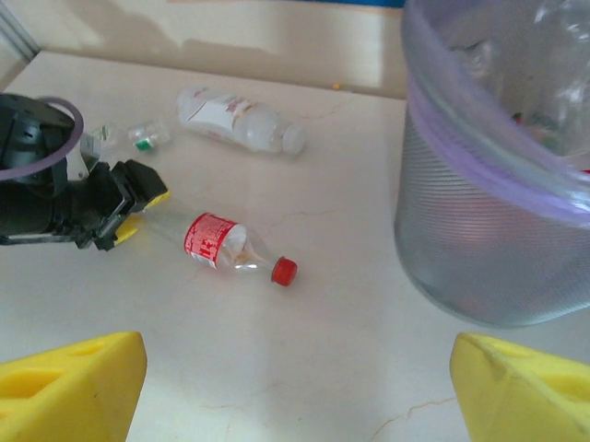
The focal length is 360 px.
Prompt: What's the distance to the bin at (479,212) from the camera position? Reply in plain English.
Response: The bin at (479,212) sits 8.8 inches from the camera.

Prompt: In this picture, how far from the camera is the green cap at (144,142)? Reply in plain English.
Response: The range from the camera to the green cap at (144,142) is 21.2 inches.

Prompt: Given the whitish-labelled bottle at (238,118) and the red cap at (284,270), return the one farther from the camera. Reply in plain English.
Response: Checking the whitish-labelled bottle at (238,118) against the red cap at (284,270), the farther from the camera turns out to be the whitish-labelled bottle.

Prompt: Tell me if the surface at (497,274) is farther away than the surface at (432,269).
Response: No.

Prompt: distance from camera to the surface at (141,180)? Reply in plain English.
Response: From where the picture was taken, the surface at (141,180) is about 16.3 inches away.

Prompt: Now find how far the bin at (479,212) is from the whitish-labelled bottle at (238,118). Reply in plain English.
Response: In the real scene, the whitish-labelled bottle at (238,118) and the bin at (479,212) are separated by 14.1 inches, point to point.

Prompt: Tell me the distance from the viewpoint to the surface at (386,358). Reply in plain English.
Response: The surface at (386,358) sits 15.1 inches from the camera.

